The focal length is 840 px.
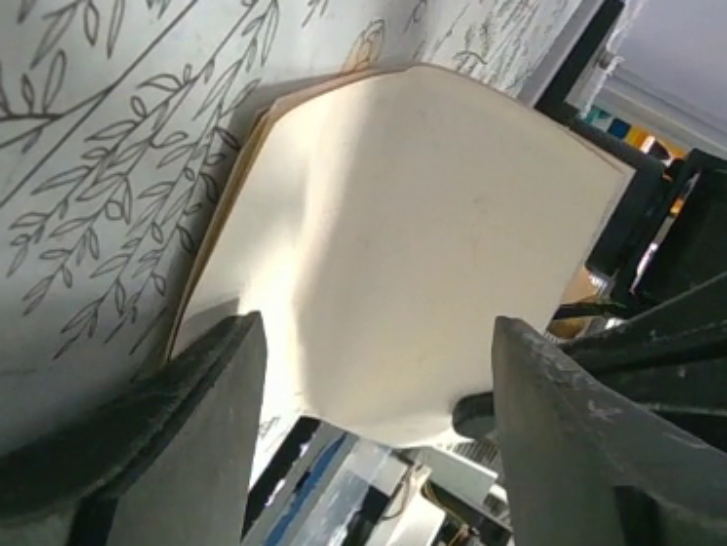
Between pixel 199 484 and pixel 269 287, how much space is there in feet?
0.178

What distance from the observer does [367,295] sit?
15.9cm

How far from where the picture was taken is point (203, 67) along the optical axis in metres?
0.092

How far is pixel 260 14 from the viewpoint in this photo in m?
0.097

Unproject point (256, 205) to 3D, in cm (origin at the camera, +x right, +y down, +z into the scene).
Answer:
(-1.6, -1.0, 12.3)

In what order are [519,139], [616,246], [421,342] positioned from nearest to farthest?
[519,139] → [421,342] → [616,246]

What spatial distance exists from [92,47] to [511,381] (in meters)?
0.077

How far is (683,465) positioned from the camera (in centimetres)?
8.2

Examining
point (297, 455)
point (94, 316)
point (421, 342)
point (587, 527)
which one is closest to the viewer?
point (587, 527)

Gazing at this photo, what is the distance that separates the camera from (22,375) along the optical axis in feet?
0.305

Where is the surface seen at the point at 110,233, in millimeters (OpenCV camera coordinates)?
(-28, -5, 93)

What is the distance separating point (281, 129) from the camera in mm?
115

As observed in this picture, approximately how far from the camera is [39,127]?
2.83 inches

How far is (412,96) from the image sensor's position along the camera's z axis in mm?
145

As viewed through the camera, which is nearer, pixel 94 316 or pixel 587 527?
pixel 587 527

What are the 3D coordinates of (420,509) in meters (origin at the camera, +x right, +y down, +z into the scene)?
(0.073, 0.303, 1.095)

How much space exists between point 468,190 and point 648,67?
2.168 feet

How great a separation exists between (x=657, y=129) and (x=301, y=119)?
676 millimetres

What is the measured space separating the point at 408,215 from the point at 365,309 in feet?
0.072

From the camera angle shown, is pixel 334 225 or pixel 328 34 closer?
pixel 328 34

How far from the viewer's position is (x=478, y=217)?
144 mm

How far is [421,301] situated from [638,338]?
0.052 metres

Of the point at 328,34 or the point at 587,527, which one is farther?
the point at 328,34
